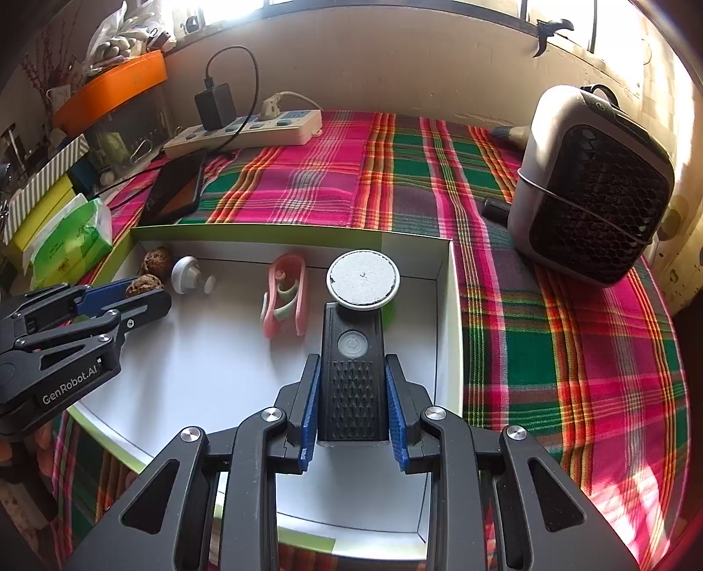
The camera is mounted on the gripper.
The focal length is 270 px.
[request] How far into the scene is the spot at (294, 179), counting from the camera?
[reply] 9.1 in
[request] Not the pixel distance, the real one: how far is the spot at (294, 179) from the spot at (534, 132)?
[reply] 7.9 in
[request] Work out how far the spot at (291, 409) is from the spot at (505, 132).
[reply] 15.5 in
[request] Along the viewing direction, how far away is the spot at (505, 132)?
[reply] 10.8 in
